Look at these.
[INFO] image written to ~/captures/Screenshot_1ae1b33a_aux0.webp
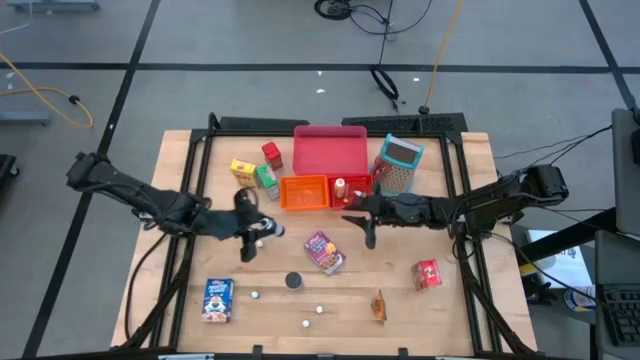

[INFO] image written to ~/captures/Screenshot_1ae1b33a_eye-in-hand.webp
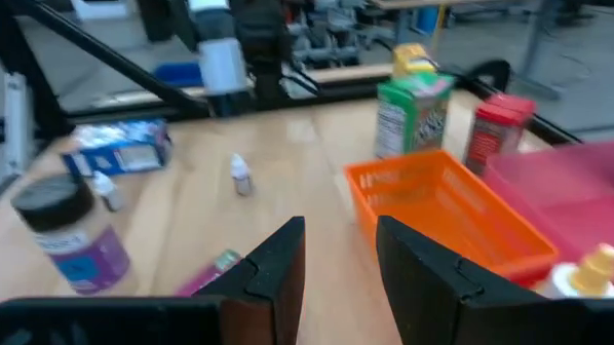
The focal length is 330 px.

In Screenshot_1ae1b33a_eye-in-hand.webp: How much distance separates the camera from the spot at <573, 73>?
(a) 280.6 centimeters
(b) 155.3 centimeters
a
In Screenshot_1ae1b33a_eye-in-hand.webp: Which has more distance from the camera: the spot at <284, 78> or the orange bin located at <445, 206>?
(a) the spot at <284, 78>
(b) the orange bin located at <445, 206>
a
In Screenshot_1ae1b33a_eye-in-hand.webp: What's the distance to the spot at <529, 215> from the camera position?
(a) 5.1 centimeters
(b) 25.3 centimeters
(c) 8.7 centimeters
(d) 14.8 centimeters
b
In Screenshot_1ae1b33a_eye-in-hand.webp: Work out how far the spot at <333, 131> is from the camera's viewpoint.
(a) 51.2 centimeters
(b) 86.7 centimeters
a
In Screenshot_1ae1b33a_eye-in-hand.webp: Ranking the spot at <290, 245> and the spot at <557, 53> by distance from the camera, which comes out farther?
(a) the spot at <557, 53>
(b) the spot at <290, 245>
a
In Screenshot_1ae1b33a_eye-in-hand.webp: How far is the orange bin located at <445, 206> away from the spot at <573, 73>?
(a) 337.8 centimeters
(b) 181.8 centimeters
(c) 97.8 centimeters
a
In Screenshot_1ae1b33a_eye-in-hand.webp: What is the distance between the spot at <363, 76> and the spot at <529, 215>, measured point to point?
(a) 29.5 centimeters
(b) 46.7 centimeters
b
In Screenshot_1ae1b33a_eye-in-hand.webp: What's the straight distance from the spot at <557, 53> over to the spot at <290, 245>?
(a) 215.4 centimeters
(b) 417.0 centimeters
b
